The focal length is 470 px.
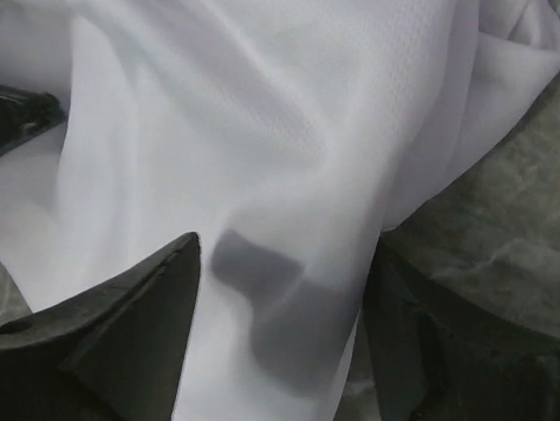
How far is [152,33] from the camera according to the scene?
149 mm

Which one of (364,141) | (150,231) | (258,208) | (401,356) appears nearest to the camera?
(401,356)

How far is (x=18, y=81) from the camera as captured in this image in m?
0.218

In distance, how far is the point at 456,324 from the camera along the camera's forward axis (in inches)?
3.02

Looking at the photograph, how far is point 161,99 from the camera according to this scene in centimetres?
16.3

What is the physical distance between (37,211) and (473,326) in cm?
22.0

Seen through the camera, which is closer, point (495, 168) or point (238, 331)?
point (495, 168)

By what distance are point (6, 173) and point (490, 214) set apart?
0.757ft

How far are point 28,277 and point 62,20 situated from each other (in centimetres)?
13.0

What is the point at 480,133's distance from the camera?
11.5 centimetres

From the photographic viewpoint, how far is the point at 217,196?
0.503 ft

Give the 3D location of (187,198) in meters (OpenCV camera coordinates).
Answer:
(-0.032, -0.004, 0.164)

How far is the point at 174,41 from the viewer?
0.478ft

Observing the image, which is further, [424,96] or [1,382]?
[424,96]

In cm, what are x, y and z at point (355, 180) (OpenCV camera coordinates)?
(1.9, -0.8, 11.7)

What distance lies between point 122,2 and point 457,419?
0.154 m

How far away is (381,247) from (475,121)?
4.1 centimetres

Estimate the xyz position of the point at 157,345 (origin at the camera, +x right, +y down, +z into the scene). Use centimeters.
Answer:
(-2.7, 3.0, 10.7)

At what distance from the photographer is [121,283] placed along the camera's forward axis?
0.335 feet

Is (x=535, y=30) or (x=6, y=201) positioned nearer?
(x=535, y=30)

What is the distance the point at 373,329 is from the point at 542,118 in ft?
0.223

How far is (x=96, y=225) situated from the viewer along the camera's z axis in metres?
0.205

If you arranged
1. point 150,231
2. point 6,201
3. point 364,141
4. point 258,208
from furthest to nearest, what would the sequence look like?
point 6,201 → point 150,231 → point 258,208 → point 364,141
